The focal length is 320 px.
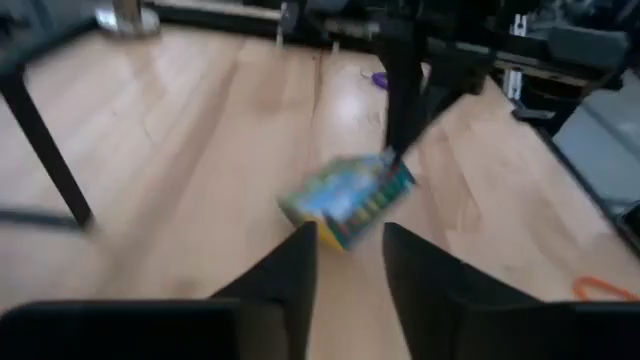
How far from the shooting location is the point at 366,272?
265mm

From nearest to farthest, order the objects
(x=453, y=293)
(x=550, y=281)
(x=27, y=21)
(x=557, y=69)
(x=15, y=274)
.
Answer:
(x=453, y=293), (x=557, y=69), (x=15, y=274), (x=550, y=281), (x=27, y=21)

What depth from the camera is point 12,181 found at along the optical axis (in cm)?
28.8

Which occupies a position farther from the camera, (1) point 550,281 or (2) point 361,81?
(2) point 361,81

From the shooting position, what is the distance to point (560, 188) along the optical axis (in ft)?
1.258

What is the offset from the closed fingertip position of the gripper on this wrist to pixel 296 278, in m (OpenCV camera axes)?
(-0.016, 0.001, -0.041)

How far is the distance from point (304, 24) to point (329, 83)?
0.191m

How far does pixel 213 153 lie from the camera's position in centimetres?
35.1

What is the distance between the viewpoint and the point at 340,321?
0.231 meters

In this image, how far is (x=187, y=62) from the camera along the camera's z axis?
0.506m

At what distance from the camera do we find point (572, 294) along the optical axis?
0.897 ft

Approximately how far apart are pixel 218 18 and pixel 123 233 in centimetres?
51.8

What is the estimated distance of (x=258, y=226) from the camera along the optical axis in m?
0.285

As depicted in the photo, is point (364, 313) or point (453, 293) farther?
point (364, 313)

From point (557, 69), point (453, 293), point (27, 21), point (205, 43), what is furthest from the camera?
point (27, 21)

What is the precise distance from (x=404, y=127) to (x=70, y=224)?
272 millimetres

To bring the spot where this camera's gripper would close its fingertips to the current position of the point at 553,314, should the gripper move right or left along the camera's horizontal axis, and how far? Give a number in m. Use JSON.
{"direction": "right", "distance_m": 0.017}

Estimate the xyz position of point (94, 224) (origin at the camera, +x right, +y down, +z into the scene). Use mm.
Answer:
(-189, 34, 266)

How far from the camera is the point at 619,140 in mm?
2204

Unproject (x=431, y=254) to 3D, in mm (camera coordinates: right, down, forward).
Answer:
(26, 17, 78)

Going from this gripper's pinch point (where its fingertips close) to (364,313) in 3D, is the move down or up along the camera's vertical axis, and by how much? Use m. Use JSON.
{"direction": "down", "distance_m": 0.077}

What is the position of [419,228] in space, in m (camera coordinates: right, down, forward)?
(0.092, 0.043, 0.307)

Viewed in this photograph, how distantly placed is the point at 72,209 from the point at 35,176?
0.098 m

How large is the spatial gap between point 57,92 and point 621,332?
0.532 m

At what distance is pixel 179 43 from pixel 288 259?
59.8 cm

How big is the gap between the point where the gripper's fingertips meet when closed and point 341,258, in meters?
0.168
